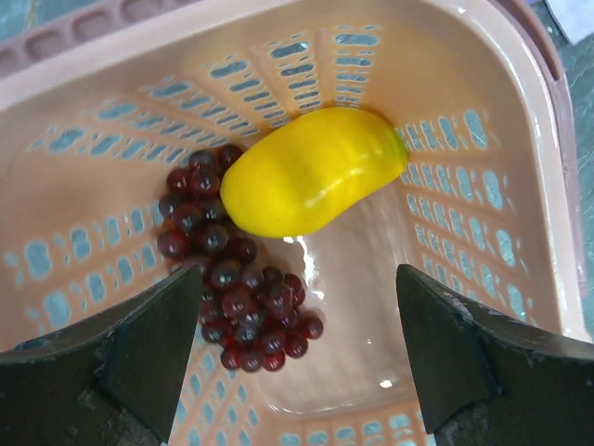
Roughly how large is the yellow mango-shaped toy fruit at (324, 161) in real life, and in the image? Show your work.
Real size ≈ 11.0 cm
Edge pixels: (234, 221), (385, 121)
Apparent size = √((385 − 234)² + (221 − 121)²) = 181 px
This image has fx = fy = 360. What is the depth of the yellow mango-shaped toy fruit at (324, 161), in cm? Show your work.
Depth = focal length × real size / apparent size = 360 × 11.0 / 181 = 21.9 cm
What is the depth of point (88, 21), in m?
0.099
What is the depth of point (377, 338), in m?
0.289
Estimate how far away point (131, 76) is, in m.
0.109
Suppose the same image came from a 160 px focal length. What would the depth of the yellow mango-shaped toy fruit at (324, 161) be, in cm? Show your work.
Depth = focal length × real size / apparent size = 160 × 11.0 / 181 = 9.7 cm
